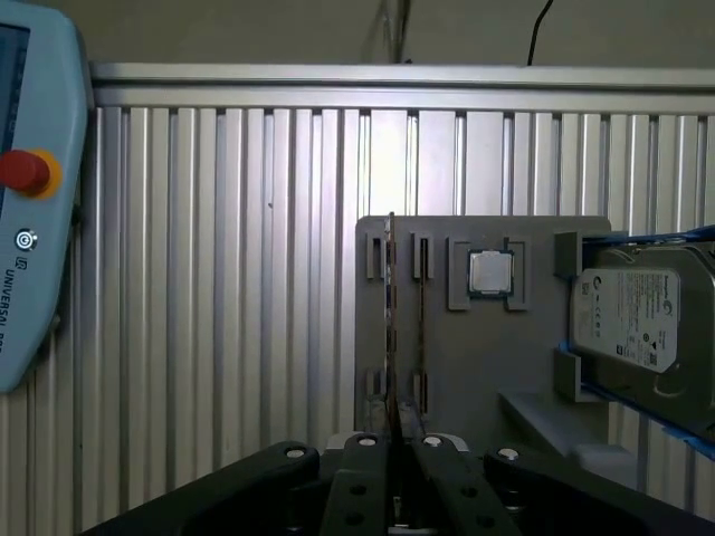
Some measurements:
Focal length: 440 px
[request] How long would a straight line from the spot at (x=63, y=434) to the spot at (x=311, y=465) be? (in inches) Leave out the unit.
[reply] 14.3
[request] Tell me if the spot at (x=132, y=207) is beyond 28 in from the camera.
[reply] No.
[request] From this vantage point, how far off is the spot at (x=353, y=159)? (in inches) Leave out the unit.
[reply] 14.2
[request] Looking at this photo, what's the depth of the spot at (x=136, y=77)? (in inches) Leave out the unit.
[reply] 14.1
